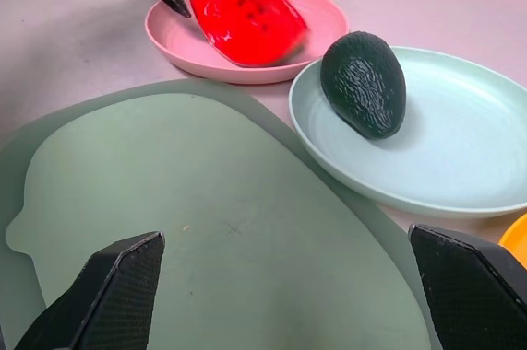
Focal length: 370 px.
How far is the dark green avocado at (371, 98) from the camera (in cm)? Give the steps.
True size ≈ 8.3 cm
Opposite edges: (341, 37), (390, 135)
Size in the image = √((390 − 341)² + (135 − 37)²) = 110 px
Depth = focal length × true size / size in the image = 370 × 8.3 / 110 = 27.9 cm
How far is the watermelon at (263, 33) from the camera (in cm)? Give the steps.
True size ≈ 9.3 cm
Opposite edges: (204, 33), (307, 33)
Size in the image = 307 − 204 = 103 px
Depth = focal length × true size / size in the image = 370 × 9.3 / 103 = 33.4 cm
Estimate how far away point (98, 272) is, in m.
0.070
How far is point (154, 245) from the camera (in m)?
0.093
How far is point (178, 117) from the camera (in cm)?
28.1
